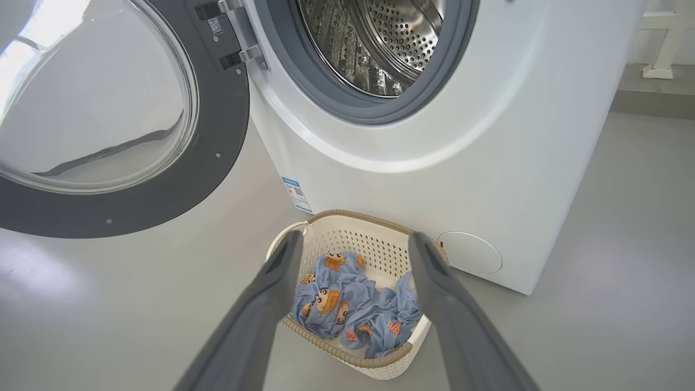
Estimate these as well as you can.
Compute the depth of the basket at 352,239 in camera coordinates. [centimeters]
55.8 centimetres
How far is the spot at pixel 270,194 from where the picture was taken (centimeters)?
87.3 centimetres
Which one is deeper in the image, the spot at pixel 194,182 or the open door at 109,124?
the spot at pixel 194,182
